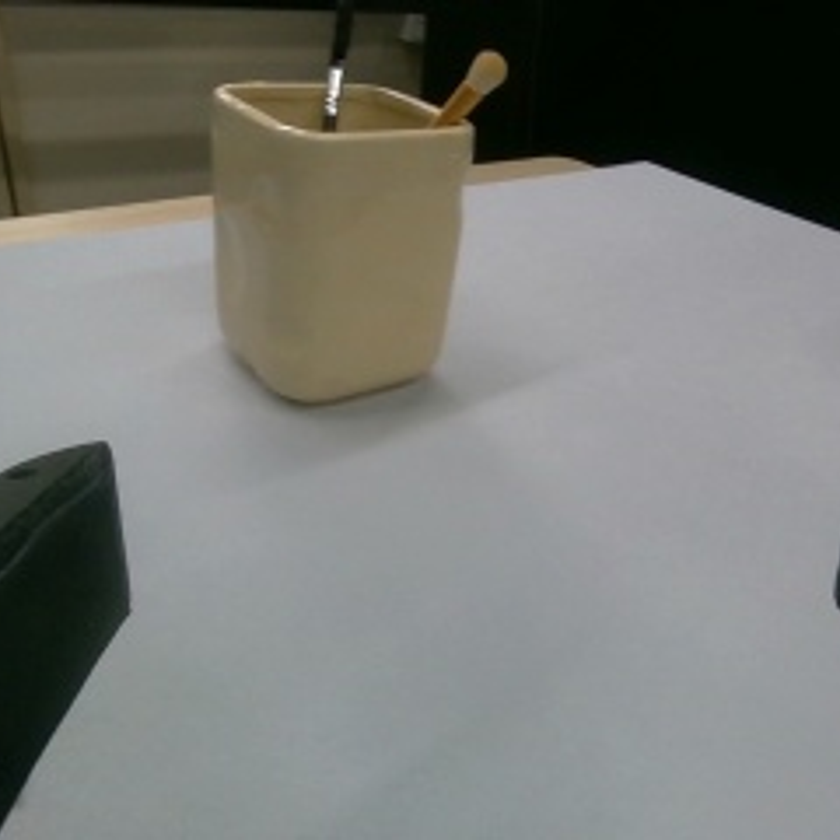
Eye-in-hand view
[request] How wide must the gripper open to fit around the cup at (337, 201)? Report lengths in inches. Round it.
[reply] ~4 inches
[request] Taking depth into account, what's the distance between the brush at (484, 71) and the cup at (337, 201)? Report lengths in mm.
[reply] ~73 millimetres
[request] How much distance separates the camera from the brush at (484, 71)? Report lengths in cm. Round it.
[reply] ~27 centimetres
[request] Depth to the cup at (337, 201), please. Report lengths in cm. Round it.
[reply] ~26 centimetres
